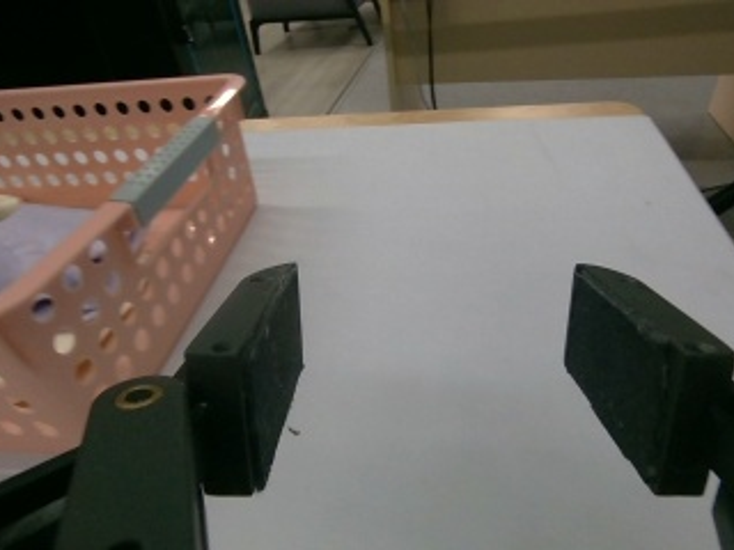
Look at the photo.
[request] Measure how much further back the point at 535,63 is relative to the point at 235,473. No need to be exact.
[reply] 1274 millimetres.
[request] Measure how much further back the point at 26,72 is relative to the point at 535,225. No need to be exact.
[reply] 993 millimetres.
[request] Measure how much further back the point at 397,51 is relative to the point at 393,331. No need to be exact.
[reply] 1203 millimetres.
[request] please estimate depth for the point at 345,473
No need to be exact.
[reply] 181 millimetres.
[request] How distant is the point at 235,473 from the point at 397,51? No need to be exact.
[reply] 1527 millimetres.
